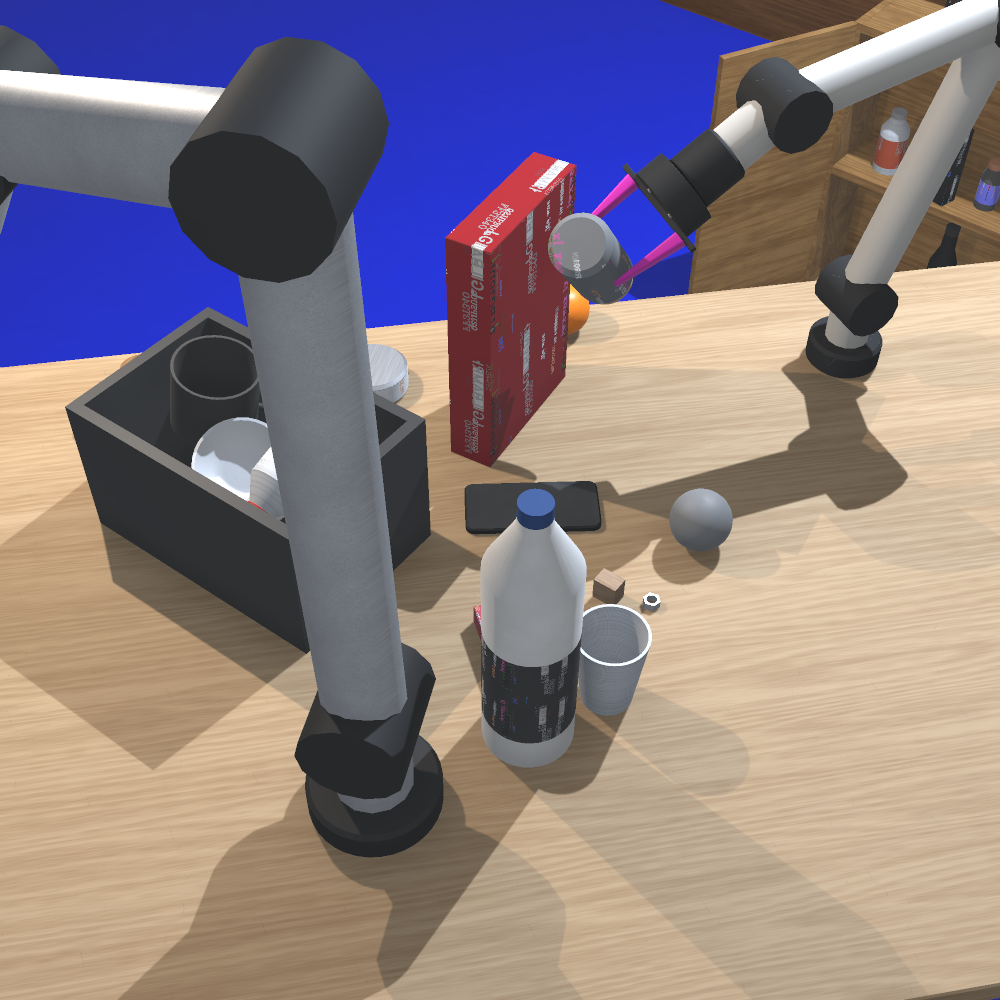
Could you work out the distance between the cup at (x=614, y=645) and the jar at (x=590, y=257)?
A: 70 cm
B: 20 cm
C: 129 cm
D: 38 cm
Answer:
D
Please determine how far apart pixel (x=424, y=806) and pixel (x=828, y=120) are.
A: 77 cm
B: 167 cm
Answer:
A
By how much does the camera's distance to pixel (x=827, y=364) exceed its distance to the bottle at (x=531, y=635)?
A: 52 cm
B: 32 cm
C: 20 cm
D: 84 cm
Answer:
A
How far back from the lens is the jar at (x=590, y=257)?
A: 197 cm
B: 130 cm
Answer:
B
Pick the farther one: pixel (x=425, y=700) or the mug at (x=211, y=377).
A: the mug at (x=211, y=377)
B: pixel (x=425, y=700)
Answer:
A
